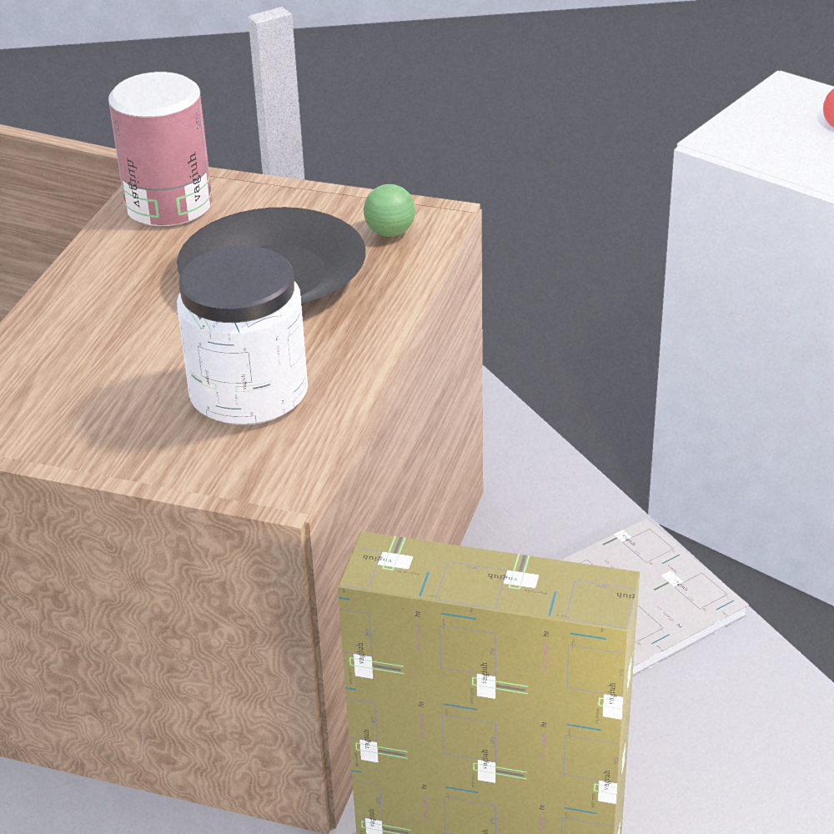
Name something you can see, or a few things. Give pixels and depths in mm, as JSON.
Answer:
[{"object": "ball", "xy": [389, 210], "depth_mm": 1390}]

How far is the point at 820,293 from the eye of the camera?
7.782 ft

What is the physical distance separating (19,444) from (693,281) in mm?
1481

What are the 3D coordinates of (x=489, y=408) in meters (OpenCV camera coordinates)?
(0.074, -0.009, 1.746)

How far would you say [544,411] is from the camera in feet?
10.069

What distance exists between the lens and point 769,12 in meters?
4.358

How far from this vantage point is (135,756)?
1.338 meters

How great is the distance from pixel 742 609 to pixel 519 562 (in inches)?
17.22

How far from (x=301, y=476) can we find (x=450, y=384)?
0.984 ft

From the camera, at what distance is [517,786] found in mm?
1181

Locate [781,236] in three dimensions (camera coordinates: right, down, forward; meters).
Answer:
(0.502, -0.248, 2.366)

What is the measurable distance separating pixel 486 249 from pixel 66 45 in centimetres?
143.6

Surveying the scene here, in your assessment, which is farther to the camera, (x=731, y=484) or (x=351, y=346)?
(x=731, y=484)

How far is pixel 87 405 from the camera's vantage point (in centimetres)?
124.7

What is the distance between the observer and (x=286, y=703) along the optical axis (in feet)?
4.082

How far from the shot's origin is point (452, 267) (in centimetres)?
138.9

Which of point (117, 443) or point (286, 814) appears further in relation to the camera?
point (286, 814)
